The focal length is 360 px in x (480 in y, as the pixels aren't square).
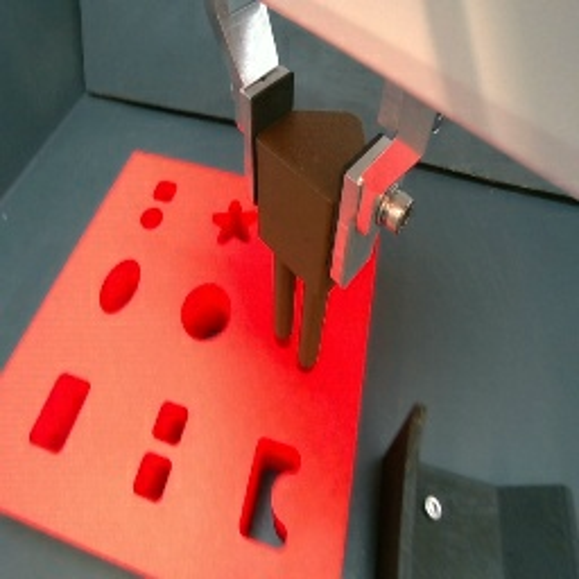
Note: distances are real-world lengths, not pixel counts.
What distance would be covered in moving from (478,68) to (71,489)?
0.777 feet

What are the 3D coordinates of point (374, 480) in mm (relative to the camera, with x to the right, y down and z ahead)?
(65, 100, 250)

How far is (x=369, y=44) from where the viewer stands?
75 millimetres

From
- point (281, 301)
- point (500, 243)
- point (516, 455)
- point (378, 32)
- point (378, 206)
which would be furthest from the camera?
point (500, 243)

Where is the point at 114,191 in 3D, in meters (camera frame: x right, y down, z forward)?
(-0.147, -0.066, 0.307)

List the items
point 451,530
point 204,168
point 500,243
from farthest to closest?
point 500,243 > point 204,168 > point 451,530

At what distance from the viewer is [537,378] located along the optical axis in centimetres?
28.3

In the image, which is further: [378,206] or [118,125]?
[118,125]

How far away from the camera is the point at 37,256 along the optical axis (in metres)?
0.339

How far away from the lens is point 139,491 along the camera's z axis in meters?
0.208

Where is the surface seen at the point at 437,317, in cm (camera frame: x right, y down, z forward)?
(13.5, 1.7, 30.8)

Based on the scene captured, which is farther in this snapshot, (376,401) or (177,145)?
(177,145)

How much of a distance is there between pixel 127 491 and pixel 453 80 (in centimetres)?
21.3

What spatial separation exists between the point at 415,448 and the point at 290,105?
0.149 meters

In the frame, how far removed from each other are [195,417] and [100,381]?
0.067 meters

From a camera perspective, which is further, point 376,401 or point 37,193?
point 37,193

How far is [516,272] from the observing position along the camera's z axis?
330mm

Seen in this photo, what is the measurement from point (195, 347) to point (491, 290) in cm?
26.4

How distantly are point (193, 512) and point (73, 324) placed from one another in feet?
0.439

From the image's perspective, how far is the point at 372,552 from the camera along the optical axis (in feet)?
0.753

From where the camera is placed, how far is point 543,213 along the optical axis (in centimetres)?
36.4

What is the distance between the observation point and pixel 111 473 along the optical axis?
8.01 inches

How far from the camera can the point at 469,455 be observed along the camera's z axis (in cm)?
25.7
